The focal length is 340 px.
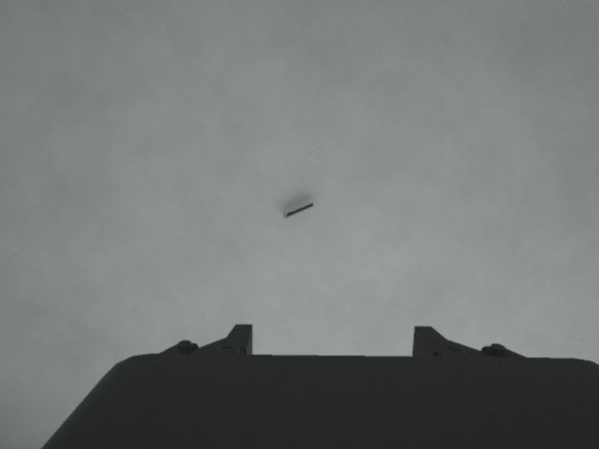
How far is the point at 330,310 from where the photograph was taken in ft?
0.782

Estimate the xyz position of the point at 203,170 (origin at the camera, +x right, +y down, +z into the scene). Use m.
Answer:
(-0.061, -0.034, 0.214)

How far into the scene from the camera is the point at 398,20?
0.668 ft

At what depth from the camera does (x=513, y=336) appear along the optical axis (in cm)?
25.0

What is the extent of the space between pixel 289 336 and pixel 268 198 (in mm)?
98

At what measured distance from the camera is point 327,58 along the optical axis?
0.205 meters

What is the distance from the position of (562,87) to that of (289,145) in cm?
17.1

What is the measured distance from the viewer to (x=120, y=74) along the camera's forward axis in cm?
20.1

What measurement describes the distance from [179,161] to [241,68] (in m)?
0.068

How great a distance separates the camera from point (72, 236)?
0.715 ft

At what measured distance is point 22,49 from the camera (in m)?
0.195

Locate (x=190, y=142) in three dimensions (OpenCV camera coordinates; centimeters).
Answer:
(-6.8, -5.0, 21.1)

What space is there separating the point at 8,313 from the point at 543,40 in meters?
0.381

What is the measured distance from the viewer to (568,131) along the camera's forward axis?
0.730 feet
